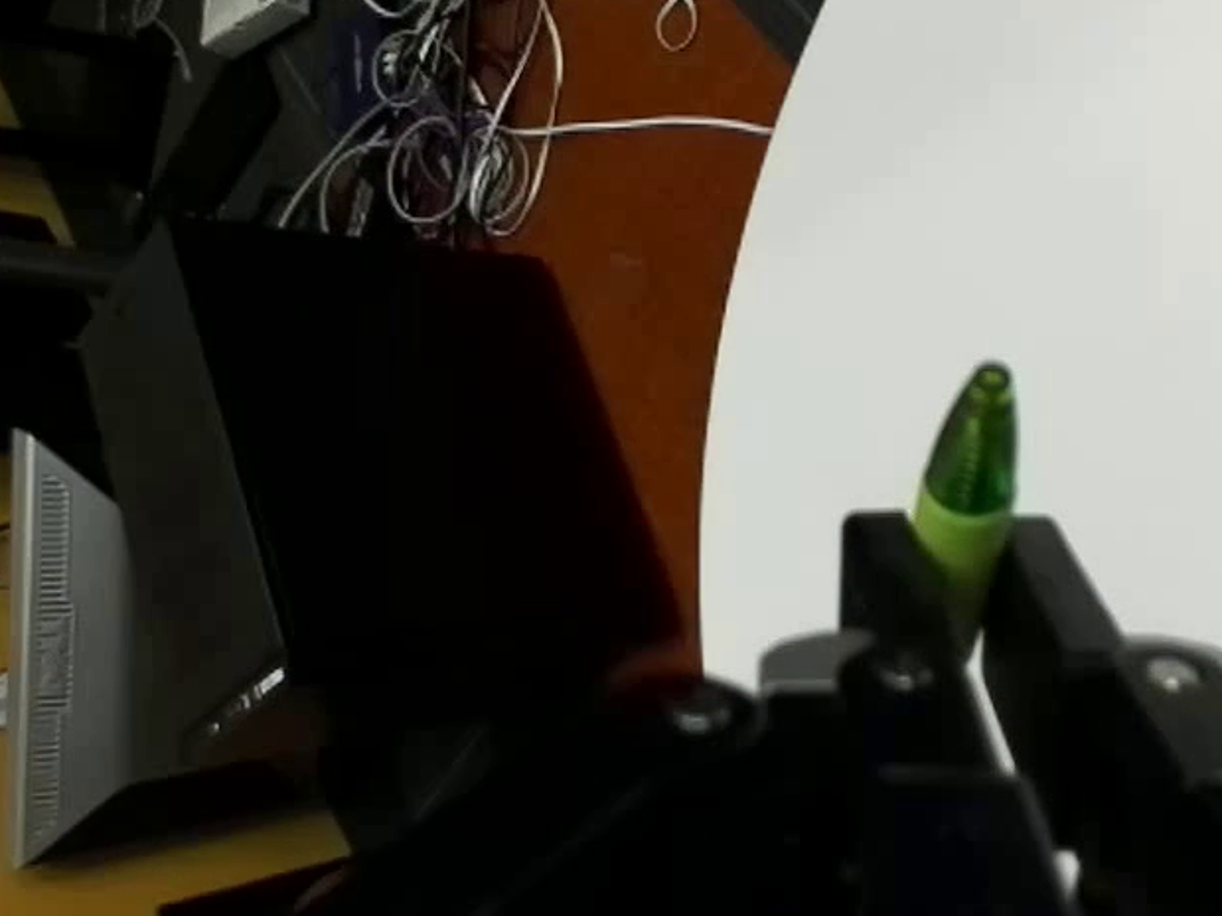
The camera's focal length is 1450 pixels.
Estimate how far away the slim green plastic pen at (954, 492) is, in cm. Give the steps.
Physical size ≈ 1.1 cm
Edge pixels: (921, 482), (1014, 512)
Size in pixels = √((1014 - 921)² + (512 - 482)²) = 98 px
Distance from the camera = focal length · physical size / size in pixels = 1450 · 1.1 / 98 = 16.3 cm
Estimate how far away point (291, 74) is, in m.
2.102
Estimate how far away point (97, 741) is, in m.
1.575
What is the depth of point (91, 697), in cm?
157.1
